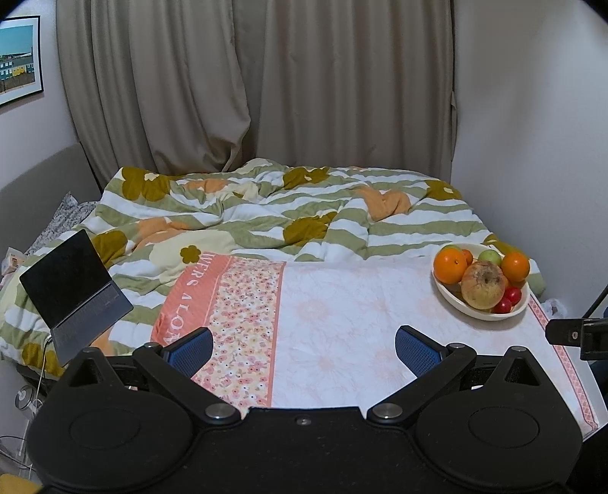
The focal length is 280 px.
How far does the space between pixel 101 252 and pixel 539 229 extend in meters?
1.623

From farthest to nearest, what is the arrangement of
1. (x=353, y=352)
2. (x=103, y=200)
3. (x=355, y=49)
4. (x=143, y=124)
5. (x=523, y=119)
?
(x=143, y=124), (x=355, y=49), (x=103, y=200), (x=523, y=119), (x=353, y=352)

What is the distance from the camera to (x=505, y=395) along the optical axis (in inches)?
2.25

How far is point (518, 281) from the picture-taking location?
40.0 centimetres

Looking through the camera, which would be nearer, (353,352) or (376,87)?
(353,352)

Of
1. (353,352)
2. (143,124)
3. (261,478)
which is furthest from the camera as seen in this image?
(143,124)

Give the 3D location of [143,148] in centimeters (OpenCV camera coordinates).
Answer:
(-90.2, -65.0, 131.0)

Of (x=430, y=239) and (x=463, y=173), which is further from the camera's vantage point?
(x=463, y=173)

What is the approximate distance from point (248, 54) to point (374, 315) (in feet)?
4.522

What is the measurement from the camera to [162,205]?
1018 mm

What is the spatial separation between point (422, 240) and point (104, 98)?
171.8 cm

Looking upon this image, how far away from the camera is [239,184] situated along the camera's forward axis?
1216mm

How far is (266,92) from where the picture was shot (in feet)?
4.043

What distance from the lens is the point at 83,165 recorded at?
1210mm

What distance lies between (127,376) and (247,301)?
371 millimetres

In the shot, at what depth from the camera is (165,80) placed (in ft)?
3.515

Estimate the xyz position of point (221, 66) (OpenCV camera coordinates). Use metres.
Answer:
(-0.393, -0.941, 1.064)

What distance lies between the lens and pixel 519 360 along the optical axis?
7.8 cm

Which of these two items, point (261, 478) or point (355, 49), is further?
point (355, 49)

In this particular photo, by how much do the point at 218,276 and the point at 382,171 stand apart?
1137mm

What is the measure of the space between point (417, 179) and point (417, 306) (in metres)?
1.031

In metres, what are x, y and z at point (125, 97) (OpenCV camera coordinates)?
(-0.960, -0.898, 1.094)

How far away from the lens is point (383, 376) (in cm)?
33.8
